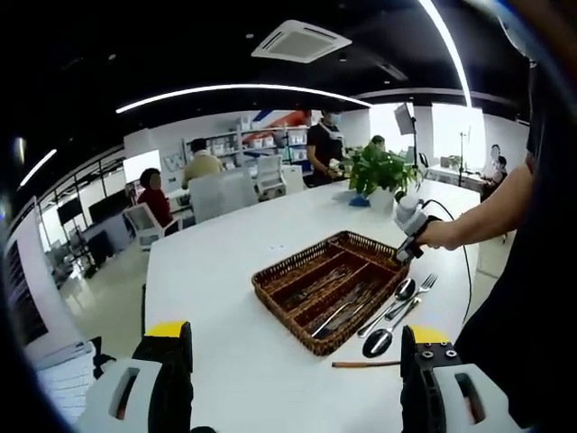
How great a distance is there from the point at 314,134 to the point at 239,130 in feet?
11.836

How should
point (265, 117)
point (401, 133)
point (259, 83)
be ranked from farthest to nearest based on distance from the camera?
point (265, 117)
point (259, 83)
point (401, 133)

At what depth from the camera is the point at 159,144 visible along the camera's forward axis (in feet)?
11.083

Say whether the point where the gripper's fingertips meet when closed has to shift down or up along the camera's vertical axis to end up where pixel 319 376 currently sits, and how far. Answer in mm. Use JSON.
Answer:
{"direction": "down", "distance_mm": 187}

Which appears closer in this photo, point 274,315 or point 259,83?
point 274,315

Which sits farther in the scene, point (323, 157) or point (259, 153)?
point (259, 153)

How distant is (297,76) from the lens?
3.040 meters

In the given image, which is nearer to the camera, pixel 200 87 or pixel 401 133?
pixel 401 133

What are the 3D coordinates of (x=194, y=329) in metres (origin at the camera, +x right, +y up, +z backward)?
(-0.233, -0.214, -0.336)

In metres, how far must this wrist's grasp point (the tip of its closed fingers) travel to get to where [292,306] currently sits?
0.294

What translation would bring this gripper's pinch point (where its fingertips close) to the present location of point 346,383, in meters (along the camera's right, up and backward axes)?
(0.080, -0.193, -0.106)

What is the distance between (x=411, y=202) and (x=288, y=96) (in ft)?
18.045

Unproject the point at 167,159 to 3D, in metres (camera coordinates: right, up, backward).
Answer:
(-3.289, 1.850, -3.628)

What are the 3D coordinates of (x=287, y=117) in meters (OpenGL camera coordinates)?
(-0.360, 3.445, -4.902)

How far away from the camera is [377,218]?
0.811 m

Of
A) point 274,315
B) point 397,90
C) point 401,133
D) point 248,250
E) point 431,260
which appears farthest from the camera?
point 397,90

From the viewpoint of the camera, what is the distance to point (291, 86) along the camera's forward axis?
11.565 ft

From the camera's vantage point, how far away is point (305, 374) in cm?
25.5

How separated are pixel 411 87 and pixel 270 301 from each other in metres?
5.559

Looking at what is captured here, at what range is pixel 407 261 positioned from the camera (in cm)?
40.4

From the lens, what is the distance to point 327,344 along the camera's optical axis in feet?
0.894

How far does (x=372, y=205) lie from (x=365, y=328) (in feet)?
2.429

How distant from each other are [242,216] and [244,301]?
0.661 meters

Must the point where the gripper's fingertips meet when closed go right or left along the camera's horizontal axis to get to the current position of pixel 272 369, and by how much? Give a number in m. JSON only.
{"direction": "left", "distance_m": 0.043}

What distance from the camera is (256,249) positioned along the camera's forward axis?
65.0 centimetres

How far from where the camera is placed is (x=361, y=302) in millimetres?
385

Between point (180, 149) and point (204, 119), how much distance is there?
99.3 centimetres
